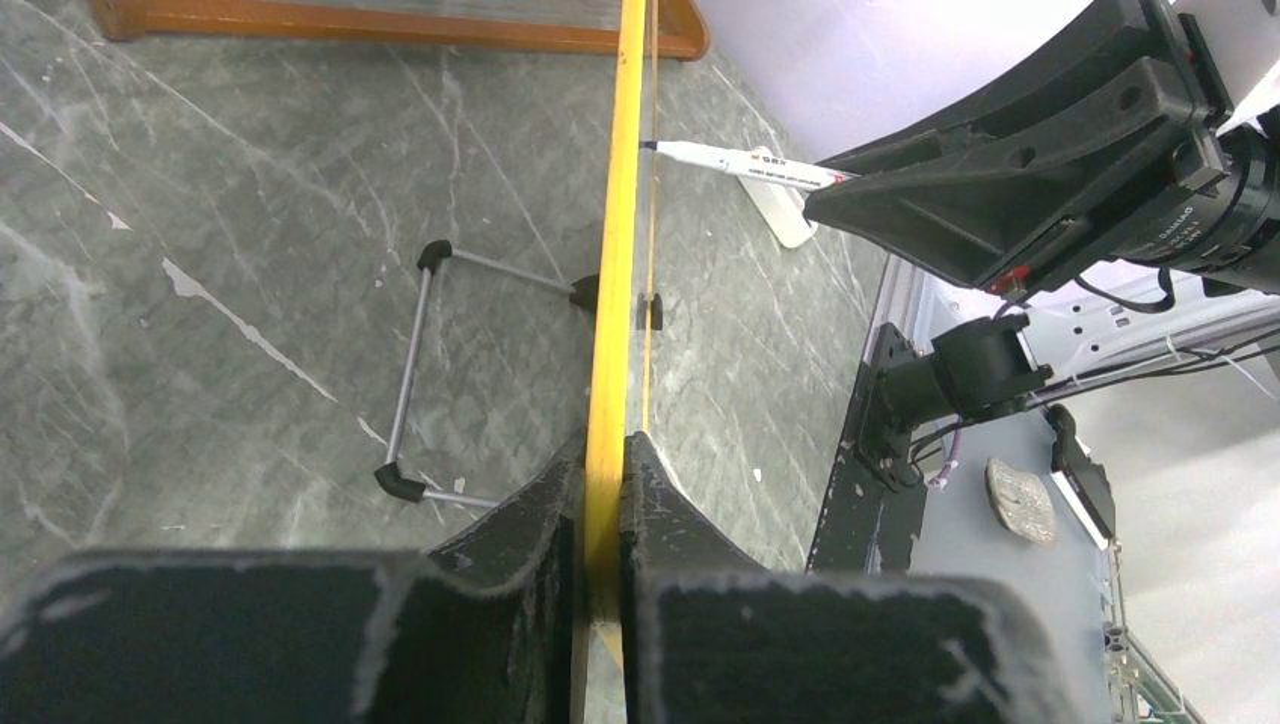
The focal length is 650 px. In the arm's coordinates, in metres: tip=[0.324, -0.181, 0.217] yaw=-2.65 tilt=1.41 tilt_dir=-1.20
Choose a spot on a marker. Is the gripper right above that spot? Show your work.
Marker: pixel (749, 165)
Where the gripper would land: (349, 573)
Offset right in the image ≈ 0.071 m
Offset up in the image ≈ 0.140 m
Image right, in the arm's axes = (cos(yaw), sin(yaw)) = (cos(-2.65), sin(-2.65)) = (-0.882, -0.472)
Image up, in the arm's axes = (-sin(yaw), cos(yaw)) = (0.472, -0.882)
Move = offset right · image right + offset up · image up = 0.071 · (-0.882, -0.472) + 0.140 · (0.472, -0.882) = (0.003, -0.157) m
Target = tip + move = (0.324, -0.181) + (0.003, -0.157) = (0.327, -0.338) m
Distance to move = √(0.003² + (-0.157)²) = 0.157 m
Lined up (within 0.02 m)? 0.157 ≥ 0.02, so no
